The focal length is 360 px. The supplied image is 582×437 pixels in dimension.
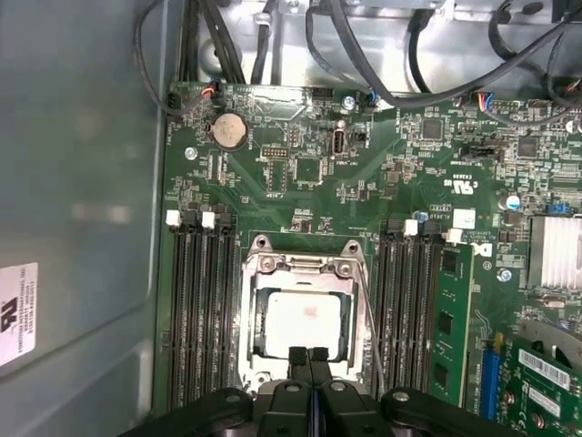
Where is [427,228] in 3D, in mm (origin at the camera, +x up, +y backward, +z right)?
(-4, -200, 77)

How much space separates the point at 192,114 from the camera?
0.222 m

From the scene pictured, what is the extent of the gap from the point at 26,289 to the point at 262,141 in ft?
0.472

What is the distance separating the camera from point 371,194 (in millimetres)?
219

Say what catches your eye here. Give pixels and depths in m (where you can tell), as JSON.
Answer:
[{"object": "thin wire locking lever", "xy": [371, 309]}, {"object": "silvery cpu cover", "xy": [306, 266], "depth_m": 0.214}, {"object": "case wall", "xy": [82, 182], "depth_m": 0.144}]

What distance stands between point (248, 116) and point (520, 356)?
7.98 inches

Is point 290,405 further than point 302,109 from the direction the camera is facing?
No

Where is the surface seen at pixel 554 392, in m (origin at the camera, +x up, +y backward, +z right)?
(-0.078, -0.165, 0.122)

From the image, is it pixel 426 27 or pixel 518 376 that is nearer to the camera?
pixel 518 376

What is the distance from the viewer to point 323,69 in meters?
0.232

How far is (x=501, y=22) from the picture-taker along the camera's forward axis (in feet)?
0.754

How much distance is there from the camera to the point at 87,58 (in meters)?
0.142

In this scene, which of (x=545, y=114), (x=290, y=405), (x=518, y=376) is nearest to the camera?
(x=290, y=405)

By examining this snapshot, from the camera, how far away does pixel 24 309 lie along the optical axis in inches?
4.58

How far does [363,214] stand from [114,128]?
142 millimetres

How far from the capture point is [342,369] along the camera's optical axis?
21.4 cm

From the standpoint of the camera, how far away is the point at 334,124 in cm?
21.9

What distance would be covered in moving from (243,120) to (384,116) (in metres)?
0.085
